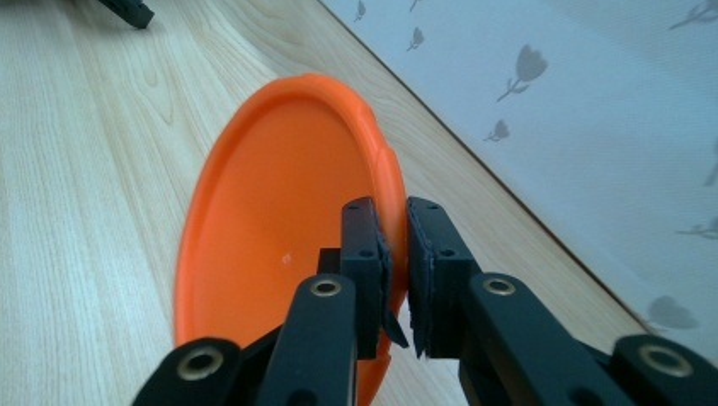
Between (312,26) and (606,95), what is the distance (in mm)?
270

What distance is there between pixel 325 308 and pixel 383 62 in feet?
0.94

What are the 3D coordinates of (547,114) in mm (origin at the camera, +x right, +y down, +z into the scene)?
(100, -47, 196)

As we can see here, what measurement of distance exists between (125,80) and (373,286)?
0.31 m

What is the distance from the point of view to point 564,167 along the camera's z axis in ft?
0.65

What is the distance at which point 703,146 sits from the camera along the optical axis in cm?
14.2

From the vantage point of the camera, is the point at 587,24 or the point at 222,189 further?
the point at 222,189

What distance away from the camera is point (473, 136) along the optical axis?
252 mm

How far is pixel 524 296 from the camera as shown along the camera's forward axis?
67 mm

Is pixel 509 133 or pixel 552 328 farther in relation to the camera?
pixel 509 133

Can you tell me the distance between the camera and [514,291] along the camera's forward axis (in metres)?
0.07

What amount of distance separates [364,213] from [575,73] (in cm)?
14.0

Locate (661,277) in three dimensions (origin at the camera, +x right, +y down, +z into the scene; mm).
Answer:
(146, 36, 177)

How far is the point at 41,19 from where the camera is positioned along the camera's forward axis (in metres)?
0.33

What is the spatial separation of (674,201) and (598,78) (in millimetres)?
62

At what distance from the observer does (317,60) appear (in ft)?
1.05

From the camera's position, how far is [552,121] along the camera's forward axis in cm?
19.5

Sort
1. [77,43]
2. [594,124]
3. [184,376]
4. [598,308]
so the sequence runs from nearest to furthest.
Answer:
[184,376], [594,124], [598,308], [77,43]

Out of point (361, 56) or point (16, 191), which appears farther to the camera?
point (361, 56)

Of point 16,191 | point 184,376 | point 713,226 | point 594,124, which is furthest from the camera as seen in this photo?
point 16,191

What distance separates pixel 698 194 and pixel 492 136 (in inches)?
4.31

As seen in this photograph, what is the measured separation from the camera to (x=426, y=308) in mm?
79

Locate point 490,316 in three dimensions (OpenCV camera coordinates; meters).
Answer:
(0.022, 0.019, 0.062)
